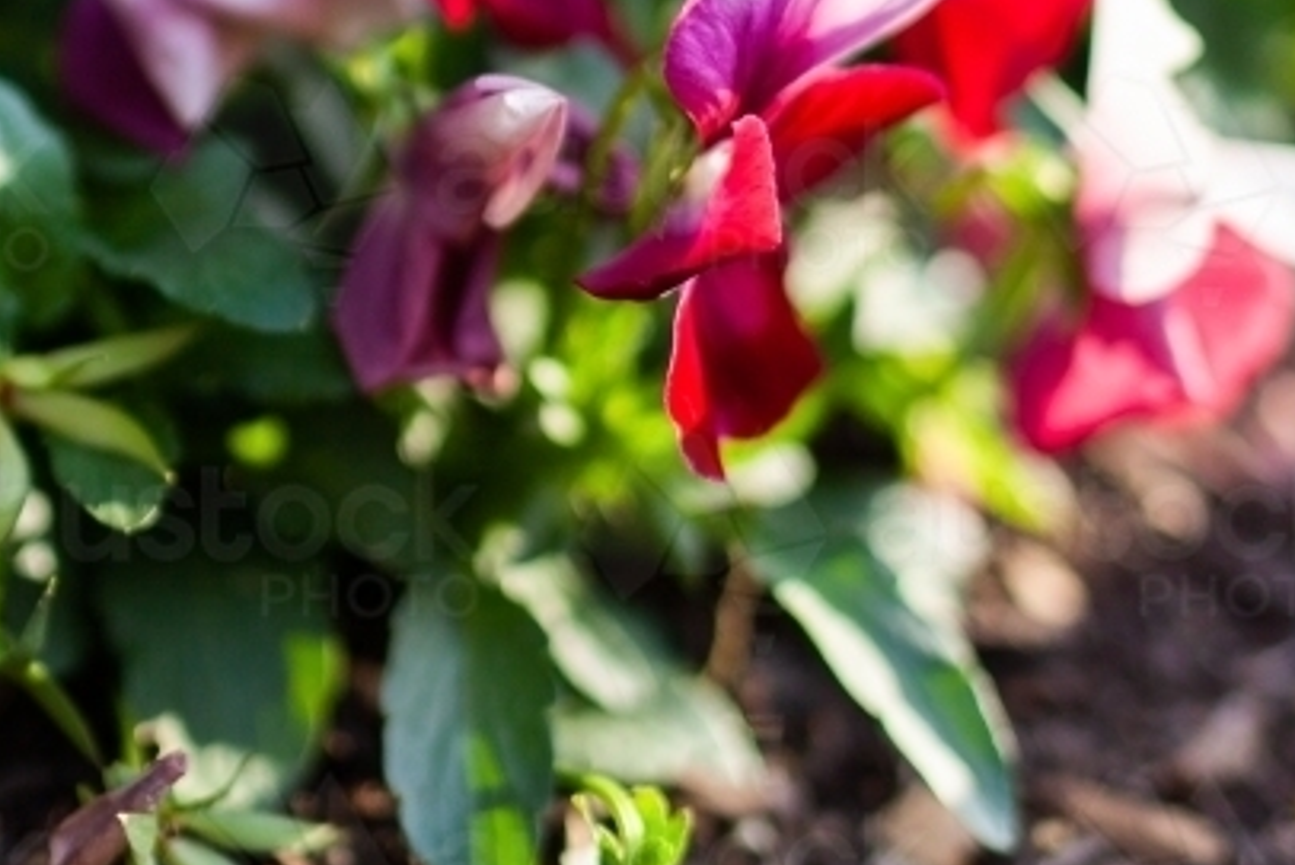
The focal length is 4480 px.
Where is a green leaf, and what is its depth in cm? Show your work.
Pixel: (901, 636)
Opposite edges: (824, 489), (1012, 847)
Size in the image = √((1012 − 824)² + (847 − 489)²) = 404 px
True size ≈ 3.3 cm
Depth = focal length × true size ÷ size in the image = 4480 × 3.3 ÷ 404 = 36.6 cm
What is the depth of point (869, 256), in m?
0.40
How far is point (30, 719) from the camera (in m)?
0.37
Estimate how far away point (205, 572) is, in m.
0.36
